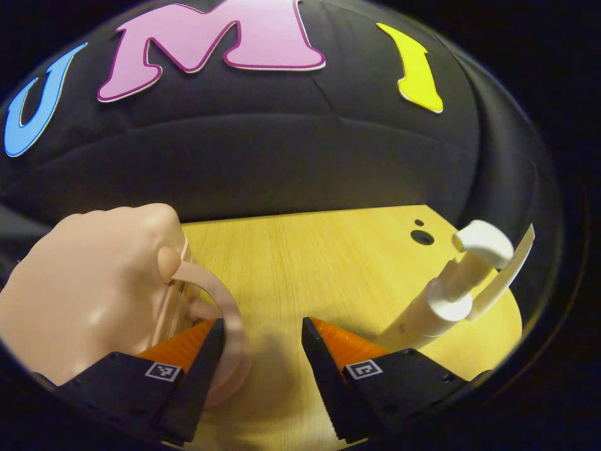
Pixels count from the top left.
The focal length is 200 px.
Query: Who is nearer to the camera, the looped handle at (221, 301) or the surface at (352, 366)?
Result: surface at (352, 366)
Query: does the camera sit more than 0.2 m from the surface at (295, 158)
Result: Yes.
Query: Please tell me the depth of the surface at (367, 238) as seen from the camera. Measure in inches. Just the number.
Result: 14.4
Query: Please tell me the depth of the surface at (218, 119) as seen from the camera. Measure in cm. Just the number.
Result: 24.4
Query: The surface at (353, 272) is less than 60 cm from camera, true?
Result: Yes.
